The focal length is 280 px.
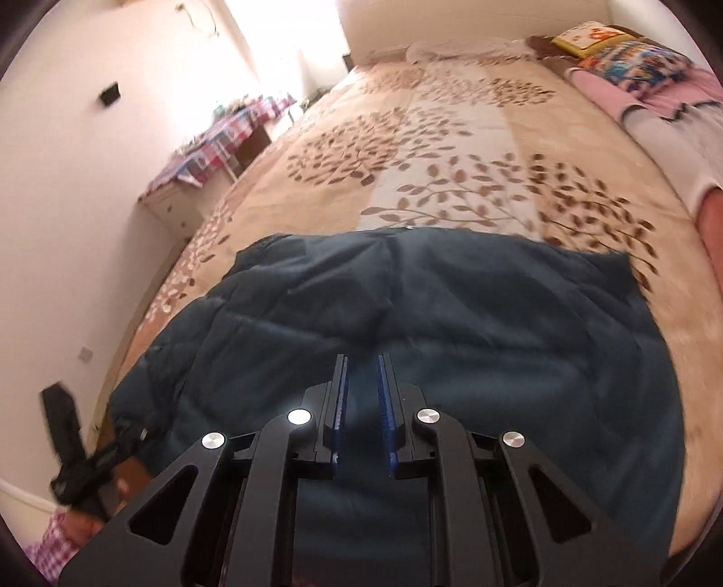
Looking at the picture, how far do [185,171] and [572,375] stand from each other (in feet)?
5.23

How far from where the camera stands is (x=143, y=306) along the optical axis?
4.522 ft

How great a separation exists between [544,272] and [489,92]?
2.269ft

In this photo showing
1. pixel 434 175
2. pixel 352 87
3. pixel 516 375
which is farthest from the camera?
pixel 352 87

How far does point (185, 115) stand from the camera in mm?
1419

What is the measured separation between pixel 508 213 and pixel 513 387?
241 mm

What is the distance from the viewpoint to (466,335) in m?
0.20

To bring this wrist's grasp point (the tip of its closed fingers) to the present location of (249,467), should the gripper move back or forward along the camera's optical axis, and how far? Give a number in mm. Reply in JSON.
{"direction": "back", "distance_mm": 68}

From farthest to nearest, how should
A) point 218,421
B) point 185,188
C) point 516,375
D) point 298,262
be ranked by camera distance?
point 185,188 → point 298,262 → point 218,421 → point 516,375

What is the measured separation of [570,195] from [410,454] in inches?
16.01

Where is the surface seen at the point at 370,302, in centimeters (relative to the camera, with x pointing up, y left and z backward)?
(-0.4, -0.8, -22.5)

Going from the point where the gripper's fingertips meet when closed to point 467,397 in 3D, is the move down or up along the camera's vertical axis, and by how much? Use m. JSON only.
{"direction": "down", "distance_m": 0.031}

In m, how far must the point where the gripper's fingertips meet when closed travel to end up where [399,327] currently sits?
0.09

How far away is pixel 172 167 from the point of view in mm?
1247

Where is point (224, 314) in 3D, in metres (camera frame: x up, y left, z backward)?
(-0.017, 0.137, -0.260)

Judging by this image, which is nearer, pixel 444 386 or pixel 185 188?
pixel 444 386

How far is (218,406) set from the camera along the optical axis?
8.44 inches

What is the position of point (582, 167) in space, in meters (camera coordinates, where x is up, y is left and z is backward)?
(0.213, -0.363, -0.314)

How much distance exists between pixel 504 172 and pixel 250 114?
5.671ft

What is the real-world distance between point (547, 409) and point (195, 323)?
33.2 cm

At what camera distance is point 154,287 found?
1459 mm

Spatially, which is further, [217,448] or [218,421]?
[218,421]

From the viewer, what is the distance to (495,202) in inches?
13.01

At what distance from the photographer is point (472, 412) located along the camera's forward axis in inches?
6.39

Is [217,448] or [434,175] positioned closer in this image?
[217,448]

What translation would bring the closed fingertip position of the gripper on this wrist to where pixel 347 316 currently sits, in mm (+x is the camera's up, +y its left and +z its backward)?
(21, 12, -96)

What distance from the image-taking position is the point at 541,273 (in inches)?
8.11
